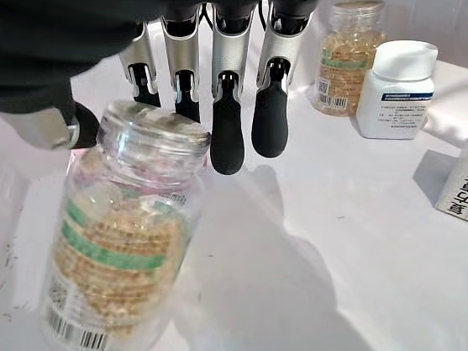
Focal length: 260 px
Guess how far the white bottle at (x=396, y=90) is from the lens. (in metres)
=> 0.189 m
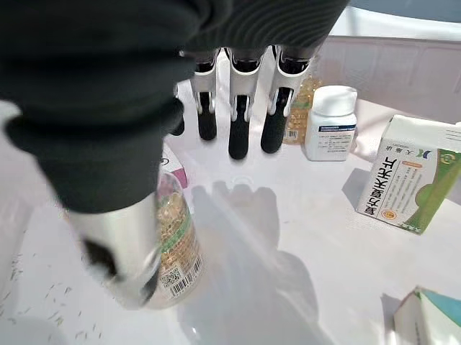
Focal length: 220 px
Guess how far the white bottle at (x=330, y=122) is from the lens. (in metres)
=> 0.212 m
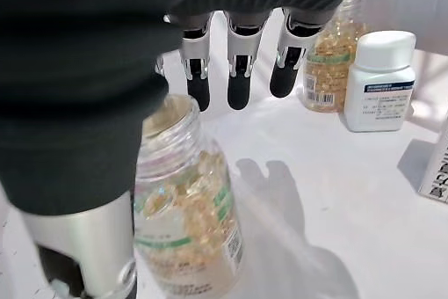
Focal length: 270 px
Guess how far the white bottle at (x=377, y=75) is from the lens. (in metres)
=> 0.198 m
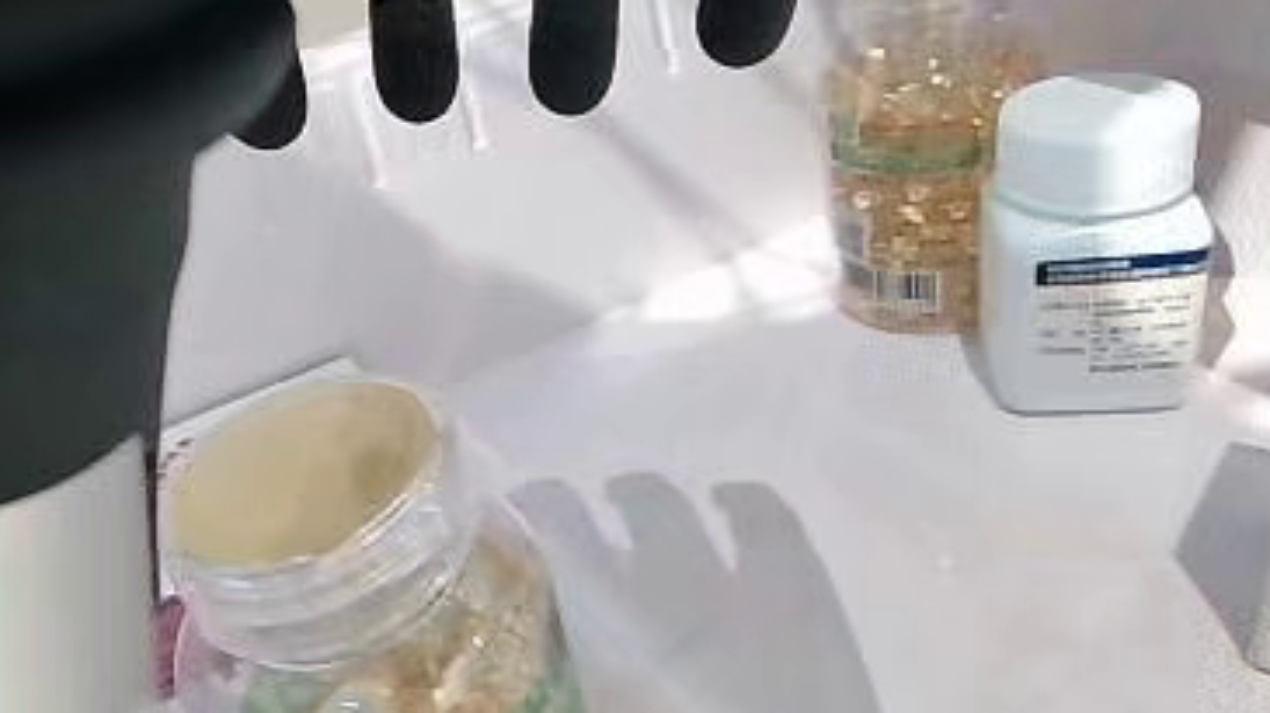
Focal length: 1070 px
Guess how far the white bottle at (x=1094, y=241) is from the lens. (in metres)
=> 0.227 m
